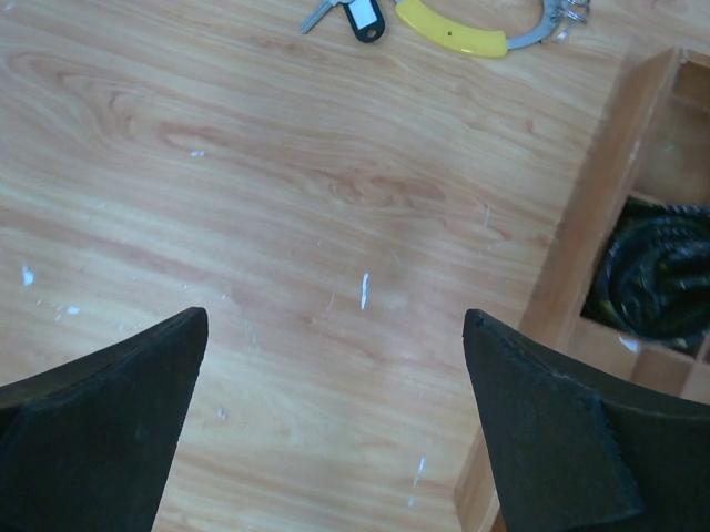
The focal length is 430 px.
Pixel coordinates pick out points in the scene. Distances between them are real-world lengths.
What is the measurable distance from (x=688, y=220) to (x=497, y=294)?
0.400 ft

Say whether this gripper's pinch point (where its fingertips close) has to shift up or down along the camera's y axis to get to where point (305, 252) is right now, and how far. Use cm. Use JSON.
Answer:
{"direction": "up", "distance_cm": 2.8}

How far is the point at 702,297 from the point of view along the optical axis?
0.797ft

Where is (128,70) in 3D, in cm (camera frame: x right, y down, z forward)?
(-15.9, -13.8, 30.4)

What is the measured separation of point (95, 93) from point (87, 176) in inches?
2.35

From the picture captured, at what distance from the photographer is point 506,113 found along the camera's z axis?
0.994ft

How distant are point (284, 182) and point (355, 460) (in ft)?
0.715

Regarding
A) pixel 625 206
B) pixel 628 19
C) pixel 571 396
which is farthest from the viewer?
pixel 628 19

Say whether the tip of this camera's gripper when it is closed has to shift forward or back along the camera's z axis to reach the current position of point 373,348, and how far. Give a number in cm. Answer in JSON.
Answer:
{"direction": "forward", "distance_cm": 17.4}

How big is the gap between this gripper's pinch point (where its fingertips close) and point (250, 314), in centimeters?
18.7

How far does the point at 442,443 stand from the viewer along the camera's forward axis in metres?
0.330

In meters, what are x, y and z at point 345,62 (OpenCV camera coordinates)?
(-0.004, -0.141, 0.301)

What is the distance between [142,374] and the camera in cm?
10.4

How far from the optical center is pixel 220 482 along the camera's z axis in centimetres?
33.6

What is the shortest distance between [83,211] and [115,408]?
0.906ft

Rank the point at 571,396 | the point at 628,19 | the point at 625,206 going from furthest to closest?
the point at 628,19, the point at 625,206, the point at 571,396

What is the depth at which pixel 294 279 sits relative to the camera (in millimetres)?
318

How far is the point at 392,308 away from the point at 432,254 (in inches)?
1.94

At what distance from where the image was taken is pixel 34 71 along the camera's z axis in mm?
306

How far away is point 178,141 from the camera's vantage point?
1.014 ft

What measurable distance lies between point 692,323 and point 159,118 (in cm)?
36.6

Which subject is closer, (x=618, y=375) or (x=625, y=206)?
(x=625, y=206)

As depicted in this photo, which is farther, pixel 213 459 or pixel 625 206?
pixel 213 459

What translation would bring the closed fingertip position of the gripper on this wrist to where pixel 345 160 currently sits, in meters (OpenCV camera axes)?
(0.002, -0.093, 0.159)

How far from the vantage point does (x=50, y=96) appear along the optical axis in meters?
0.307

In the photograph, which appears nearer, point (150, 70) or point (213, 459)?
point (150, 70)

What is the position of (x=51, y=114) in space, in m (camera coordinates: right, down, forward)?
(-0.217, -0.108, 0.309)
